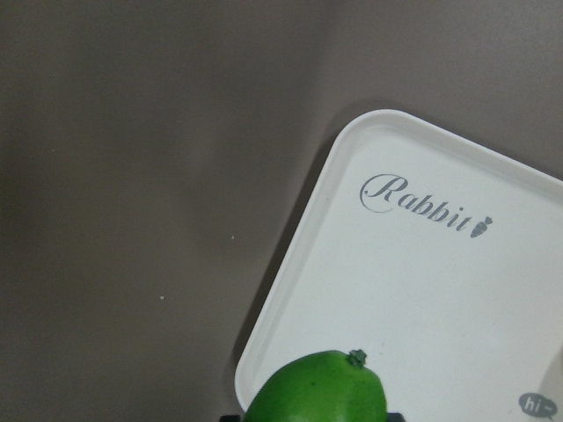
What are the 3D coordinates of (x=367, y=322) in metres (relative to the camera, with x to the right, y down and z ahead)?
(0.058, 0.074, 0.280)

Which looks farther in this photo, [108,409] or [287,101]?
[108,409]

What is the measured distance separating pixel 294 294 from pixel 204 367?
8.2 centimetres

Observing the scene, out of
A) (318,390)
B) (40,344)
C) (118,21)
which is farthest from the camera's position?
(40,344)

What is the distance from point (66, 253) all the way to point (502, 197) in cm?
29.5

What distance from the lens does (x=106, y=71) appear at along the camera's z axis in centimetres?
26.4

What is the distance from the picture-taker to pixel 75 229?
275mm

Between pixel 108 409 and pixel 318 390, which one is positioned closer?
pixel 318 390

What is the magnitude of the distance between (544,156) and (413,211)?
9.2 cm

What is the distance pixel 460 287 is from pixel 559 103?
137 mm

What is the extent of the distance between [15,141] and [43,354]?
0.148 metres

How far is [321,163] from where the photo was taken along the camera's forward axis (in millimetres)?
270

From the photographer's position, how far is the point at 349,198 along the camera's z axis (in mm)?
271

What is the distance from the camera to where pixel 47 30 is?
0.858 ft

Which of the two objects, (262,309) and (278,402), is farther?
(262,309)

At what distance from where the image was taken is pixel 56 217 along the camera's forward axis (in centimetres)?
27.4

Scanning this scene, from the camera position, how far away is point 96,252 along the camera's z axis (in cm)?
27.7

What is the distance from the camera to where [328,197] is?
0.270 meters

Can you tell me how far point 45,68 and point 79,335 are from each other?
180mm

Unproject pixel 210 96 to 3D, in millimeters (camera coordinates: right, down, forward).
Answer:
(-46, -76, 265)

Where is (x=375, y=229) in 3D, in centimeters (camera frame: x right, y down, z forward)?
(6.2, 1.0, 27.3)

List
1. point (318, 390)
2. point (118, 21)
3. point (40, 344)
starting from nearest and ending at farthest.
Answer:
1. point (318, 390)
2. point (118, 21)
3. point (40, 344)

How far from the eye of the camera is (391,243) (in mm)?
274
